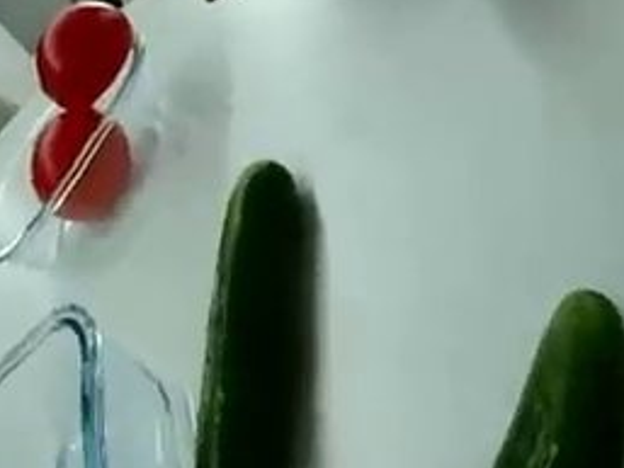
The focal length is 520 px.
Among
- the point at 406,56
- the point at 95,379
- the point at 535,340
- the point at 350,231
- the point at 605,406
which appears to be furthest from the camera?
the point at 406,56

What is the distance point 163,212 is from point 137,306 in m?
0.058

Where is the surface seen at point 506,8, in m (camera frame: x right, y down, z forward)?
(0.092, -0.123, 0.240)

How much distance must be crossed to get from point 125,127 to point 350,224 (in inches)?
6.83

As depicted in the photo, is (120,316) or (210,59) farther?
(210,59)

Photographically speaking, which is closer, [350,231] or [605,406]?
[605,406]

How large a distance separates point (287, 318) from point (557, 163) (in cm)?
11.7

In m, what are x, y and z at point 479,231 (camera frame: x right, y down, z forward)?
(0.060, -0.001, 0.179)

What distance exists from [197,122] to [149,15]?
0.320 metres

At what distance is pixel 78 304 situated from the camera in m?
0.311

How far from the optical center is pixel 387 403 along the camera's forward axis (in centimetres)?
16.5

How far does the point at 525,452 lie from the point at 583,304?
4.6 centimetres

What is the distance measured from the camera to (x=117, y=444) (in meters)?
0.232

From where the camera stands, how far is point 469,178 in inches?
7.63

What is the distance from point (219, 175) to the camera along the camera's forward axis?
0.284 m

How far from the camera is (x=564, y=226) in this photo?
162 millimetres

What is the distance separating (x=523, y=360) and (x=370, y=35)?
210 mm

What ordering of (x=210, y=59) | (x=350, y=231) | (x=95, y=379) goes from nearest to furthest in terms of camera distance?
1. (x=95, y=379)
2. (x=350, y=231)
3. (x=210, y=59)

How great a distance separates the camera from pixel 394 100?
0.240 meters

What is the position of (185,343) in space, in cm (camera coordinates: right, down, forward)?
(-6.2, 4.8, 23.4)

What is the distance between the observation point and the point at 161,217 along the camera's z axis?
298mm

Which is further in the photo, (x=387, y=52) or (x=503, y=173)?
(x=387, y=52)

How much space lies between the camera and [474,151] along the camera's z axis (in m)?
0.199
